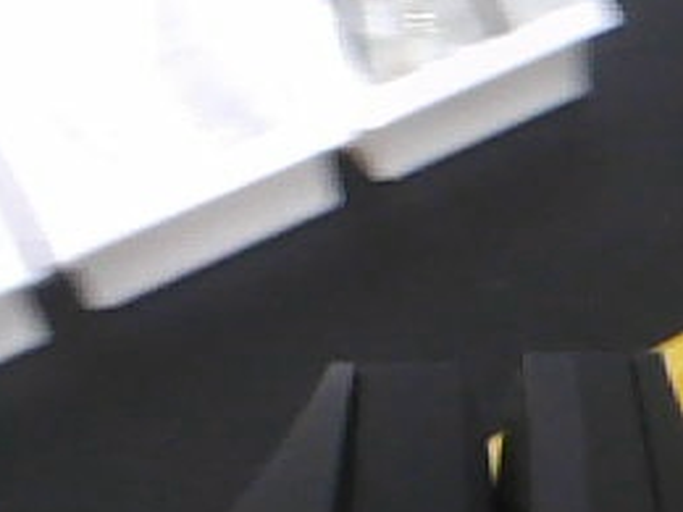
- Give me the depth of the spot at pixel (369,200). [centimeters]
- About 66.9 cm from the camera.
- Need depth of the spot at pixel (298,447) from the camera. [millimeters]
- It's 103 mm away.
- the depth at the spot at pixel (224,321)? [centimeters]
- 62.2 cm, roughly.
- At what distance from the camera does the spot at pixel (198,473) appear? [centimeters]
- Looks like 55.6 cm.
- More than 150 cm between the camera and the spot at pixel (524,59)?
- Nope
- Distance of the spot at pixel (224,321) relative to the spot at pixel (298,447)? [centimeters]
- Roughly 52.2 cm in a straight line.
